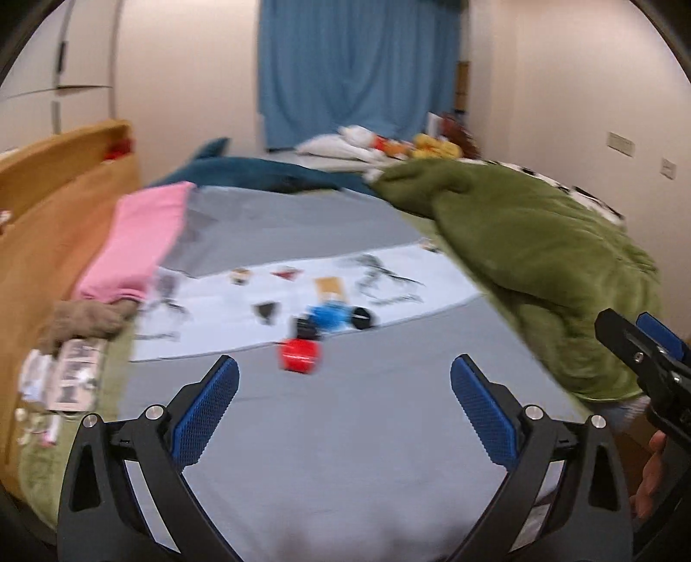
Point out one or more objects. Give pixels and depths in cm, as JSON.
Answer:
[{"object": "red wad", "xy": [299, 355], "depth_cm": 48.3}, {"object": "white printed cloth", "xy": [242, 311], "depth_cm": 59.0}, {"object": "grey sheet", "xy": [346, 432], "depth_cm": 38.4}, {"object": "pink cloth", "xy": [138, 242], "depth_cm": 70.1}, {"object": "green blanket", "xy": [540, 268], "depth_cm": 50.0}, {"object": "blue wad", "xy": [328, 316], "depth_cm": 58.0}]

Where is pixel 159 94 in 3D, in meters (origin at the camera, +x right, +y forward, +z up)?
(-0.920, 0.807, 0.922)

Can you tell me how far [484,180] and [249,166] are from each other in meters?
0.994

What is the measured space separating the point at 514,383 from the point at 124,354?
87.5cm

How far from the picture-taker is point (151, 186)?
3.017ft

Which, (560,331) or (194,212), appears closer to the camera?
(560,331)

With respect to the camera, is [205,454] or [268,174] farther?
[268,174]

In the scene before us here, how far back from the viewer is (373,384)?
0.464 metres

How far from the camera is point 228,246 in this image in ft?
2.769

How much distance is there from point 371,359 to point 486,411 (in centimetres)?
44.9

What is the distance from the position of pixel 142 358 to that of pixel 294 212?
802 mm

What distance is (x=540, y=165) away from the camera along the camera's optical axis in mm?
1257

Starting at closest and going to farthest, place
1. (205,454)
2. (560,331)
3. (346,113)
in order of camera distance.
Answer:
1. (205,454)
2. (560,331)
3. (346,113)

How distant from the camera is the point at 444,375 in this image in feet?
1.559

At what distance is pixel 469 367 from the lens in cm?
9.6

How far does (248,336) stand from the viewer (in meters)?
0.540

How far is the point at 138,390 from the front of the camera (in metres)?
0.388

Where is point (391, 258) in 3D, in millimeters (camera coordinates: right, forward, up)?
(139, 809, 70)
